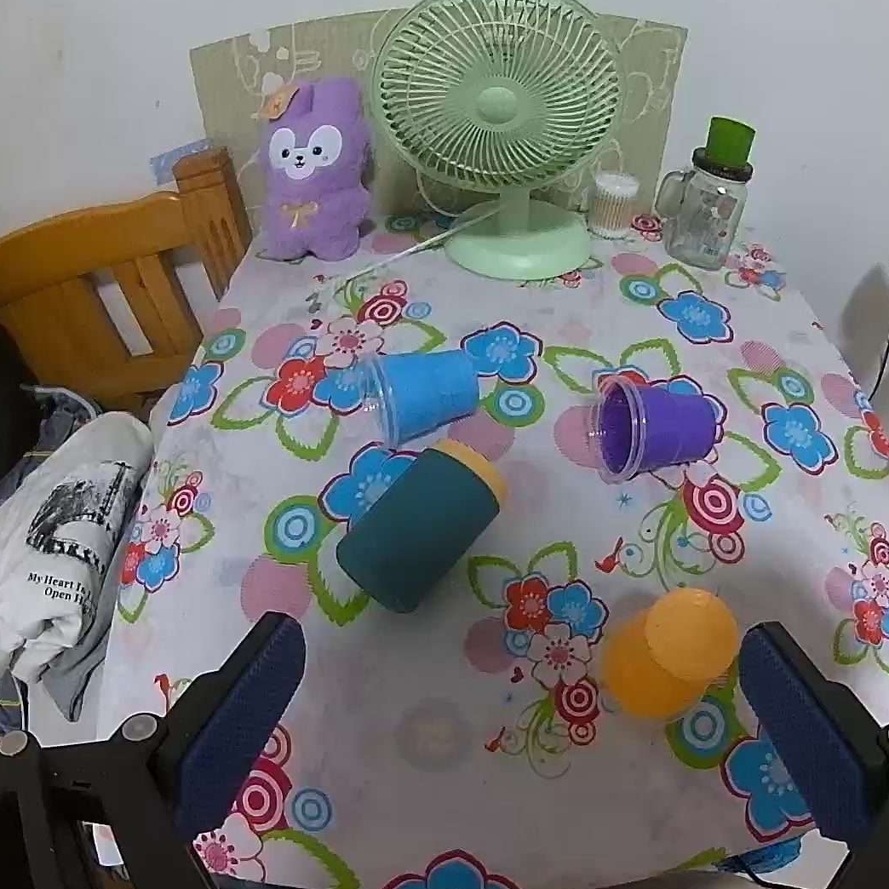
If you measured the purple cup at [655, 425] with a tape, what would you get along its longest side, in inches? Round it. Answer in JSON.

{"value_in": 4}

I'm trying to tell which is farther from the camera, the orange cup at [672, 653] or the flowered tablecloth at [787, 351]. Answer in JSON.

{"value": "flowered tablecloth"}

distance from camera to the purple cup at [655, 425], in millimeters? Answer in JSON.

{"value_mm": 368}

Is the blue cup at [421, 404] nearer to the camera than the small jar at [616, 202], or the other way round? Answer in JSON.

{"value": "blue cup"}

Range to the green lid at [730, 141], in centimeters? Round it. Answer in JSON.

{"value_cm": 48}

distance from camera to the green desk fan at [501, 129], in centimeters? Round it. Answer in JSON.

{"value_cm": 38}

